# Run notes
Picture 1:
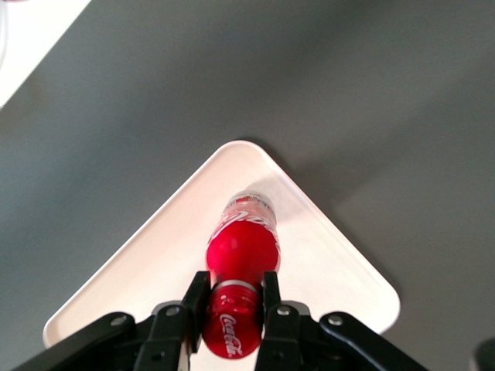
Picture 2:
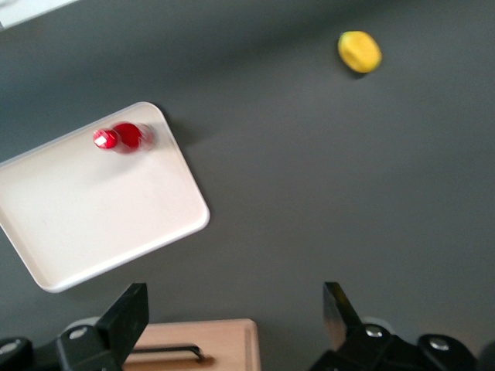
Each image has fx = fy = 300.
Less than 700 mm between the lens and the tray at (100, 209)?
yes
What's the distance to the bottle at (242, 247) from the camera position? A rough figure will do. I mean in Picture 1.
164 mm or so.
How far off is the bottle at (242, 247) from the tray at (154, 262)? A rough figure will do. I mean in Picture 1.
Looks like 211 mm.
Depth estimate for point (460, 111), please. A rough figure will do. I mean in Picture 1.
286 mm from the camera.
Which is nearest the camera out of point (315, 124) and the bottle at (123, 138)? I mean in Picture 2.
Pretty sure it's the bottle at (123, 138).
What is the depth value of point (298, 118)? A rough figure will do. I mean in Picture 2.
Point (298, 118) sits about 584 mm away.
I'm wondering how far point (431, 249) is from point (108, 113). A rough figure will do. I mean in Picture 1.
Just about 373 mm.
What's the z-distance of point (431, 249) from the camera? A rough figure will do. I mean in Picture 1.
About 310 mm.
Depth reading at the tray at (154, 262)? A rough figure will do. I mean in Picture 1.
Looks like 339 mm.
